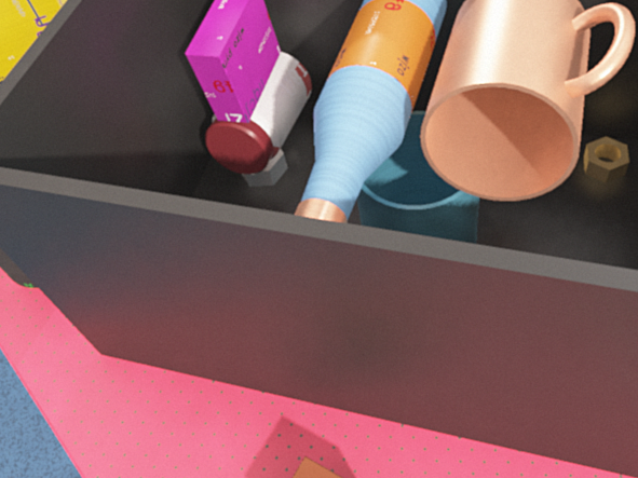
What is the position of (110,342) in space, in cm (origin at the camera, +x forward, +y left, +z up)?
(50.8, 15.1, -7.5)

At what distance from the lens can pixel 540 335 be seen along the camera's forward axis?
12.41 inches

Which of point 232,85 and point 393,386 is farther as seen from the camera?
point 232,85

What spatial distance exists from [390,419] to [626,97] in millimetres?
322

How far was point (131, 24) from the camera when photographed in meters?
0.49

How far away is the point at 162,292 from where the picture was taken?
40.4 cm

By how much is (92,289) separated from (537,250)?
0.33 m

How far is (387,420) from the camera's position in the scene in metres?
0.47

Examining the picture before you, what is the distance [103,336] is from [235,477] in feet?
0.45

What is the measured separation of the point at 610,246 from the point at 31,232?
1.347 feet

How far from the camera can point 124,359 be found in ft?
1.75

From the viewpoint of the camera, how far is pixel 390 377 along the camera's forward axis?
16.13 inches

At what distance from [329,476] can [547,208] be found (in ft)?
0.93

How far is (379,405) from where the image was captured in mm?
455

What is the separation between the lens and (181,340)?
461 millimetres

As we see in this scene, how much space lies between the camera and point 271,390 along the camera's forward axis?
1.617 ft

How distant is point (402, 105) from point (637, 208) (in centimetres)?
24.3

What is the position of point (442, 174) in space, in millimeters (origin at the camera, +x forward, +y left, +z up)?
(420, -77, 40)

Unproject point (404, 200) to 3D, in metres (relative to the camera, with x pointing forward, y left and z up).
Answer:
(0.557, -0.070, 0.032)
